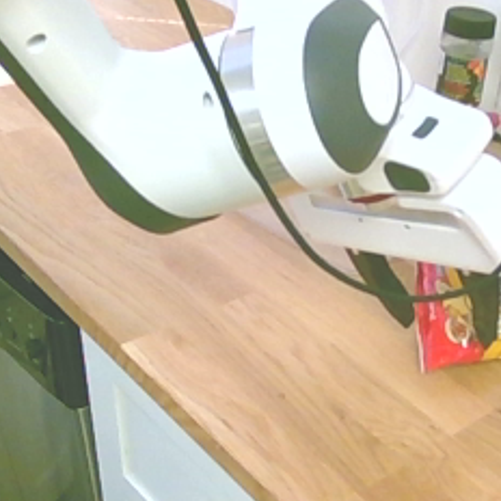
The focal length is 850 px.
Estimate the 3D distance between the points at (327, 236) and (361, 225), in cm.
5.0
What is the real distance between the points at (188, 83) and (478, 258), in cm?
22.8
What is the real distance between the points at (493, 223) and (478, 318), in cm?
11.4
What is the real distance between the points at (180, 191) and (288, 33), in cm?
10.4
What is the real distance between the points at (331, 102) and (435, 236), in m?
0.18
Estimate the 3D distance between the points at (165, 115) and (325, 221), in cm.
22.7
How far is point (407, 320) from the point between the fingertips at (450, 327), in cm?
4.1
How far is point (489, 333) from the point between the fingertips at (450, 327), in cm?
5.2
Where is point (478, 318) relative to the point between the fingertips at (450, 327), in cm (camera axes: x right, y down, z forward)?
1.5, -0.5, -5.7
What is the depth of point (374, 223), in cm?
62.0
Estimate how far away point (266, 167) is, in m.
0.45
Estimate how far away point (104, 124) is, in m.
0.45
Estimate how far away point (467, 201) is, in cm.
53.4
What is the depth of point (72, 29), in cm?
41.4
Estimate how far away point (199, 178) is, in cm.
45.7
